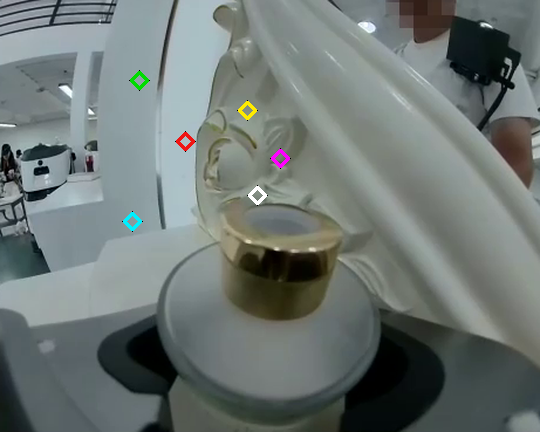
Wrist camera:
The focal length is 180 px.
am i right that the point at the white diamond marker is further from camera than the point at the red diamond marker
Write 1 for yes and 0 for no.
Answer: 0
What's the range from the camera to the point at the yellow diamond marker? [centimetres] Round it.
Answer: 13 cm
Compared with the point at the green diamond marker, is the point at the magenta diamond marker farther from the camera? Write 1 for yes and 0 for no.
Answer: 0
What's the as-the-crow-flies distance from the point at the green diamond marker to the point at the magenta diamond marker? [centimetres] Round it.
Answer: 90 cm
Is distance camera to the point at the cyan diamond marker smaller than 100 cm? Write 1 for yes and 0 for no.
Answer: 1
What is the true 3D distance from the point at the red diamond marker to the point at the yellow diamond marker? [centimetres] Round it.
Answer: 58 cm
